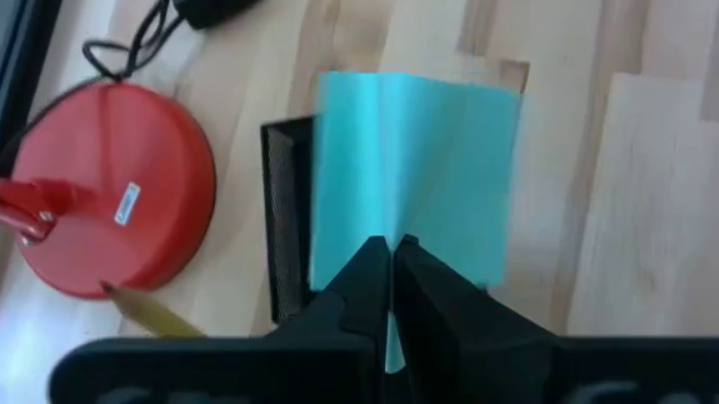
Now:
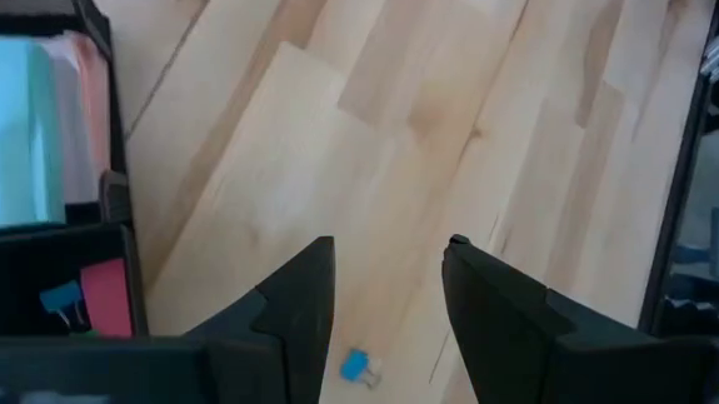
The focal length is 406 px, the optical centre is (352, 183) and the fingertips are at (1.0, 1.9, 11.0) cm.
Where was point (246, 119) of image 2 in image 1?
[603, 164]
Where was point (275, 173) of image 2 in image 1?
[651, 213]
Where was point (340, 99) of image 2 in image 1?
[703, 109]
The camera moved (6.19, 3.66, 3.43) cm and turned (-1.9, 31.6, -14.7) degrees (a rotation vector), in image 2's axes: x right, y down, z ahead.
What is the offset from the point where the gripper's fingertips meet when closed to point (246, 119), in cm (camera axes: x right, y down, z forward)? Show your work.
Same point in image 1: (603, 164)
Lens distortion: small
Corrected for the turn = (603, 164) rotated by (1.9, -31.6, 14.7) degrees = (354, 182)
Parallax in x = 354 - 246 = 108 px
Pixels from centre = 354 - 352 = 2 px
Depth = (focal length * move right - pixels from centre * move ahead) / parallax = (406 * 6.19 - 2 * 3.43) / 108 = (2513.14 - 6.86) / 108 = 2506.28 / 108 = 23.2 cm
Right of the camera = (x - centre x) * depth / focal length = (246 - 352) * 23.2 / 406 = -6.1 cm
Down from the camera = (y - centre y) * depth / focal length = (119 - 183) * 23.2 / 406 = -3.7 cm
Offset = (right, down, depth) - fingertips = (-6.1, -3.7, 23.2) - (1.0, 1.9, 11.0) = (-7.1, -5.6, 12.2) cm
Would closing now pinch that exact spot? no
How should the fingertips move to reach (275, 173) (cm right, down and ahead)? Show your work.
Same point in image 1: (651, 213)
Lens distortion: small
Corrected for the turn = (651, 213) rotated by (1.9, -31.6, 14.7) degrees = (376, 230)
Parallax in x = 376 - 275 = 101 px
Pixels from centre = 376 - 352 = 24 px
Depth = (focal length * move right - pixels from centre * move ahead) / parallax = (406 * 6.19 - 24 * 3.43) / 101 = (2513.14 - 82.32) / 101 = 2430.82 / 101 = 24.1 cm
Right of the camera = (x - centre x) * depth / focal length = (275 - 352) * 24.1 / 406 = -4.6 cm
Down from the camera = (y - centre y) * depth / focal length = (173 - 183) * 24.1 / 406 = -0.6 cm
Offset = (right, down, depth) - fingertips = (-4.6, -0.6, 24.1) - (1.0, 1.9, 11.0) = (-5.6, -2.5, 13.1) cm
Would closing now pinch that exact spot? no
